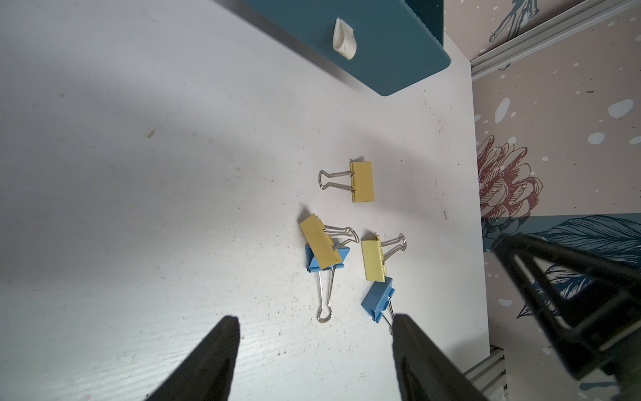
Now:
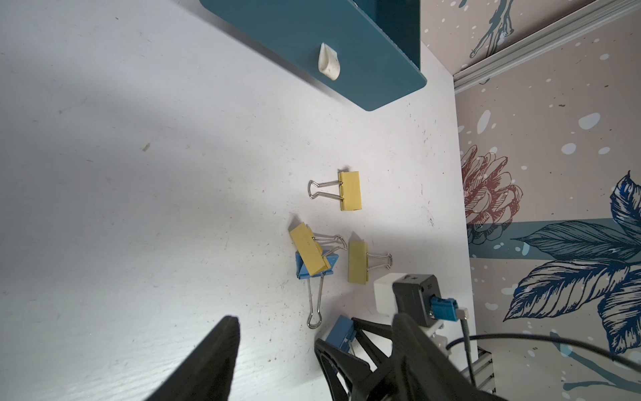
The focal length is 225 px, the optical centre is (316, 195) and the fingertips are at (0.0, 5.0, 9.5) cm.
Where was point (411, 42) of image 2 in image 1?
[435, 16]
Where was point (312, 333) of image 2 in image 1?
[322, 328]
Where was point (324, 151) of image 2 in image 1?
[335, 140]
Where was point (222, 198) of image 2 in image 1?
[230, 188]
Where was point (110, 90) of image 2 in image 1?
[112, 73]
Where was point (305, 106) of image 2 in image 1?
[315, 91]
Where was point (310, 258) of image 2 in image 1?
[320, 251]
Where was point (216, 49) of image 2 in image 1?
[223, 31]
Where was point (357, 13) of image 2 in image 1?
out of view
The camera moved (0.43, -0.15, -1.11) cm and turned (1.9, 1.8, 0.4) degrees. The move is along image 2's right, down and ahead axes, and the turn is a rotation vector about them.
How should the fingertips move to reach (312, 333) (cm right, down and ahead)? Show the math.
Same point in image 1: (322, 328)
Lens distortion: small
With the camera's turn undone = (322, 328) rotated by (-1.9, -1.8, -0.4) degrees = (316, 338)
Parallax in y = 338 − 333 = 5 px, too small to triangulate
Depth by eye ≈ 25.9 cm
Right of the camera ≈ -0.4 cm
Down from the camera ≈ 14.9 cm
From the fingertips = (right, down, depth) − fingertips = (-0.4, 14.9, 25.9) − (0.0, 5.0, 9.5) = (-0.4, 9.9, 16.4) cm
Between the fingers? no
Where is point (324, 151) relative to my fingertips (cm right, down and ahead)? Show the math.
Same point in image 1: (335, 140)
Lens distortion: small
With the camera's turn undone = (335, 140) rotated by (-1.9, -1.8, -0.4) degrees = (327, 148)
Parallax in x = 327 − 324 = 3 px, too small to triangulate
Depth by eye ≈ 31.0 cm
Right of the camera ≈ 1.1 cm
Down from the camera ≈ -5.7 cm
From the fingertips = (right, down, depth) − fingertips = (1.1, -5.7, 31.0) − (0.0, 5.0, 9.5) = (1.1, -10.7, 21.5) cm
Between the fingers? no
